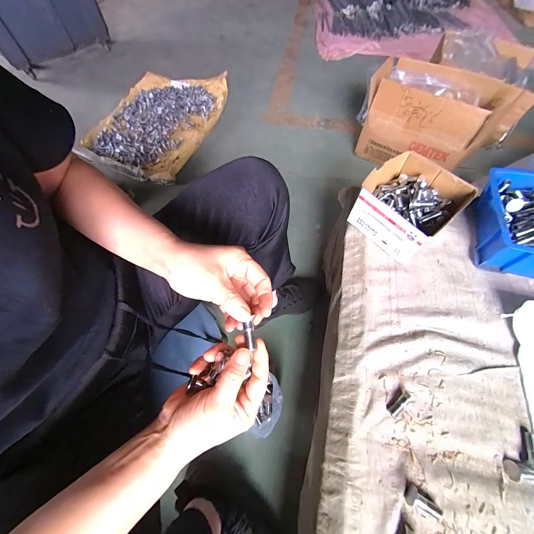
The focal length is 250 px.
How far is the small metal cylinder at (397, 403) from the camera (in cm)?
31.7
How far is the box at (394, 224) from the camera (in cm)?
43.6
